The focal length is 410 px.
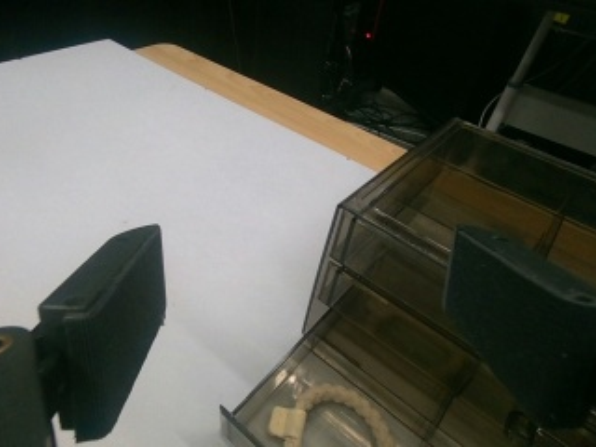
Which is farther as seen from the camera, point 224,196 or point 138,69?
point 138,69

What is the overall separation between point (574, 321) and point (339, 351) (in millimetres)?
175

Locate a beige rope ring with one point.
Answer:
(328, 406)

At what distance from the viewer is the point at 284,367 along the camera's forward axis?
204 mm

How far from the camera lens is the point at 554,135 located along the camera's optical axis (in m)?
1.455

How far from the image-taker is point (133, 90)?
0.451 metres

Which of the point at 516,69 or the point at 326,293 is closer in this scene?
the point at 326,293

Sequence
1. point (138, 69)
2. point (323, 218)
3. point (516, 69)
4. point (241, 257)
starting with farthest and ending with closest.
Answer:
point (516, 69) > point (138, 69) > point (323, 218) > point (241, 257)

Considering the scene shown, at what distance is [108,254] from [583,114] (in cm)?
165.4

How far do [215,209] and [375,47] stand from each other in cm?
189.3

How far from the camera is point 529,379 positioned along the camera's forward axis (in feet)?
0.252

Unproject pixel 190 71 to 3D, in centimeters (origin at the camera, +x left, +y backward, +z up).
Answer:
(15.1, -55.6, 21.3)

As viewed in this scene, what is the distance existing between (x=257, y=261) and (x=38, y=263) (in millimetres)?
146

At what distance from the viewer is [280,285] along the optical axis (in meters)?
0.268

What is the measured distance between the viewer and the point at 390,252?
0.174 m

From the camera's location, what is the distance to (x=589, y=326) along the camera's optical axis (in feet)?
0.221

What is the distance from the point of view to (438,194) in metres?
0.278

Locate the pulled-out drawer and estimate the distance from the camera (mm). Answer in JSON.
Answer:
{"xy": [388, 371], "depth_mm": 221}

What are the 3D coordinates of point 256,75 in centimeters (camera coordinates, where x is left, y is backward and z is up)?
(16.1, -152.1, 56.0)
